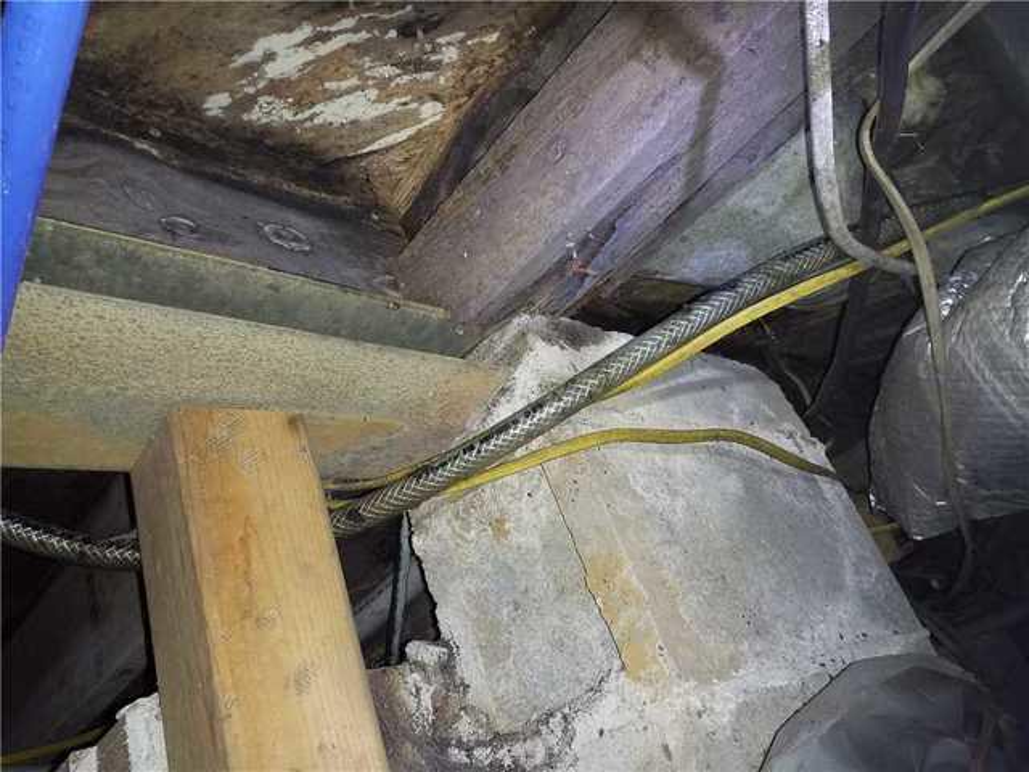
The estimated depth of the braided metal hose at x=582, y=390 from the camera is 0.892 m.
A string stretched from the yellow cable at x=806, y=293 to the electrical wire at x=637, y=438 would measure 0.204 m.
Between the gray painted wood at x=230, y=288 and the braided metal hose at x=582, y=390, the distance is 0.296 m.
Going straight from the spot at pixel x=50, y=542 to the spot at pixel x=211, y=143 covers 0.399 m.
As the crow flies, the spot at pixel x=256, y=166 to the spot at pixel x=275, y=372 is 0.200 m.
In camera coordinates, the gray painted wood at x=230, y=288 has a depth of 0.805 m.
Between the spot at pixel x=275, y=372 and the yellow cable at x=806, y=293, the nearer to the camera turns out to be the spot at pixel x=275, y=372.
